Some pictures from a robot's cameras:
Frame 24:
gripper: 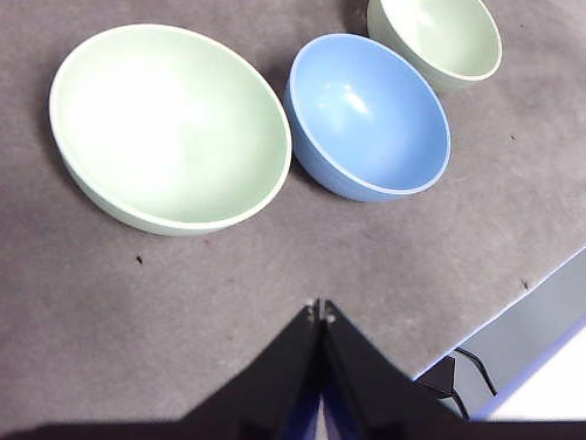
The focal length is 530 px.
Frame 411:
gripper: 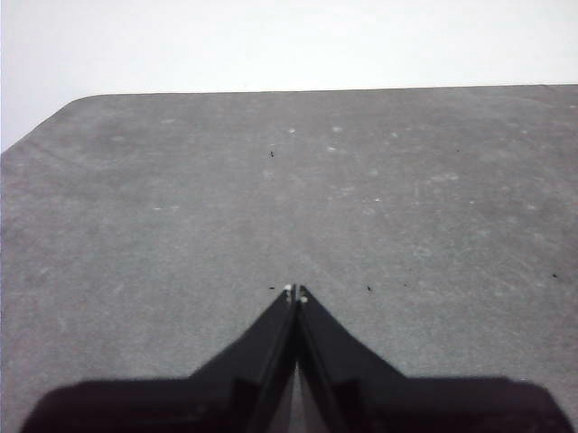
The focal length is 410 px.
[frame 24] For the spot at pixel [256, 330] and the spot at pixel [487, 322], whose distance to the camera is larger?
the spot at pixel [487, 322]
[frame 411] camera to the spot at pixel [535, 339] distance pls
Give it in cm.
~26.9 cm
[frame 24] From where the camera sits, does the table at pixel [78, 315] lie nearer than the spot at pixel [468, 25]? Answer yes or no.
yes
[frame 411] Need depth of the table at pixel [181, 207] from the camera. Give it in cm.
~41.1 cm
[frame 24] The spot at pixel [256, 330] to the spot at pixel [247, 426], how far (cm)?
~28.1 cm
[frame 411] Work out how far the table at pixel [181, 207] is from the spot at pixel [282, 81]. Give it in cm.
~40.0 cm
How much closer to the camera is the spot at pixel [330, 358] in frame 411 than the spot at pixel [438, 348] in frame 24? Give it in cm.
30.5 cm
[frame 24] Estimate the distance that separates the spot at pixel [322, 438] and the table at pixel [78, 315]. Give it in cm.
~16.0 cm
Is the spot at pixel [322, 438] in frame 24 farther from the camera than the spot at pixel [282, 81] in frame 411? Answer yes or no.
no
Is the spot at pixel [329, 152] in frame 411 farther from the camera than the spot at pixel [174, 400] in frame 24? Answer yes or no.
yes
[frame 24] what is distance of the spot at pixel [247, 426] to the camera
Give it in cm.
~6.2 cm
